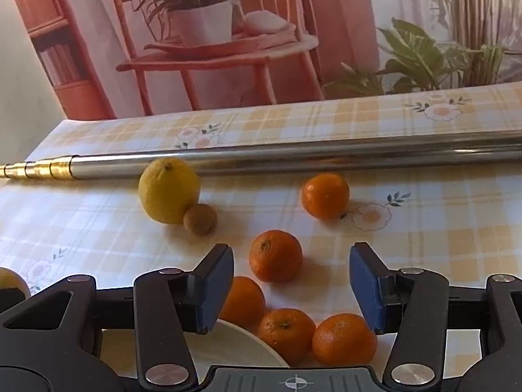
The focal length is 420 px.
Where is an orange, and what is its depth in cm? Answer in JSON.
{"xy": [342, 340], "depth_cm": 21.7}
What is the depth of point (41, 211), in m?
0.43
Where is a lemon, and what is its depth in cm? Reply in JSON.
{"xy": [169, 183], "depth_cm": 33.7}
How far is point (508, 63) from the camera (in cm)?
66.4
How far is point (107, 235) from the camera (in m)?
0.38
